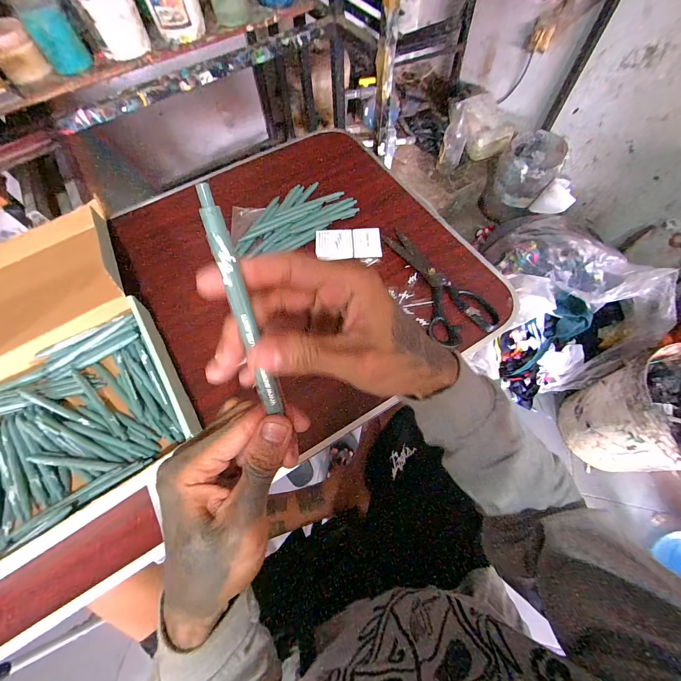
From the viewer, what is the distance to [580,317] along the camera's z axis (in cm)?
84.9

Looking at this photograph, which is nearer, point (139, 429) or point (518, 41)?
point (139, 429)

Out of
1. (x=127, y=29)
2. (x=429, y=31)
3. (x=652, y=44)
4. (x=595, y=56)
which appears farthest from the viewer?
(x=429, y=31)

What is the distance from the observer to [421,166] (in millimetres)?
1429

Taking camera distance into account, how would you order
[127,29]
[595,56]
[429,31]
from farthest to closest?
[429,31], [595,56], [127,29]

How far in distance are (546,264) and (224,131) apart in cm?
150.7

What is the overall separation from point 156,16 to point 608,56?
134.4cm

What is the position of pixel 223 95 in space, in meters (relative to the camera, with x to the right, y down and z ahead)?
(-0.534, -1.113, 1.431)

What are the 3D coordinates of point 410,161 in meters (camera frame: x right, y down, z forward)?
(0.323, -0.824, 1.448)

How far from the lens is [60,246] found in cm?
55.4

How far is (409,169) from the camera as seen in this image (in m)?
1.468

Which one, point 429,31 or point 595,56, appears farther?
point 429,31

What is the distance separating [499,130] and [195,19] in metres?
1.195

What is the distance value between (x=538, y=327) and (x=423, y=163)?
3.040 ft

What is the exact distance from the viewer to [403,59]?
153.5cm

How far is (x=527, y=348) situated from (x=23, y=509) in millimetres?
1128

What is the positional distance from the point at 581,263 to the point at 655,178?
454 mm

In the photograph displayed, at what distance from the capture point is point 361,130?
135.2cm

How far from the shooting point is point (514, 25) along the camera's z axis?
1161mm

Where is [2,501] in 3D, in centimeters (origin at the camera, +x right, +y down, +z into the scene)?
(-41.4, 19.7, 38.5)

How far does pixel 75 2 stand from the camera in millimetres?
620

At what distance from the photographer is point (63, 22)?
63.3cm

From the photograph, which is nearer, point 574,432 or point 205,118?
point 574,432
